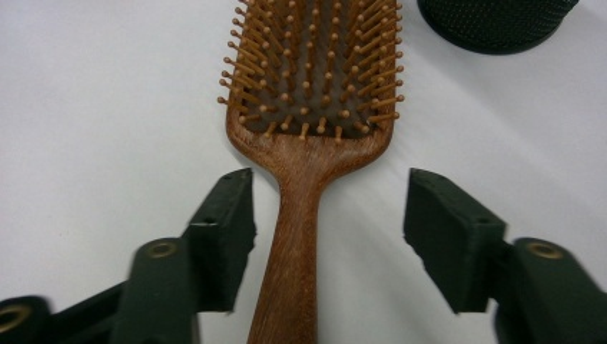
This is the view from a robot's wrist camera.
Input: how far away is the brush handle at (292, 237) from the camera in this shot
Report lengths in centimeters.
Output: 13.1
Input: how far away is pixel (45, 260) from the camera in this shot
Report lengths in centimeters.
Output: 15.0
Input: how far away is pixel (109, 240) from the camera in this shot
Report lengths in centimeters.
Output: 15.2
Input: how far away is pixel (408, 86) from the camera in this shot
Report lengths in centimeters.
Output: 17.1
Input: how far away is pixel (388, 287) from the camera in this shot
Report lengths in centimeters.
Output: 13.9
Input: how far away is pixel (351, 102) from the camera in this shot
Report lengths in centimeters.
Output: 14.4
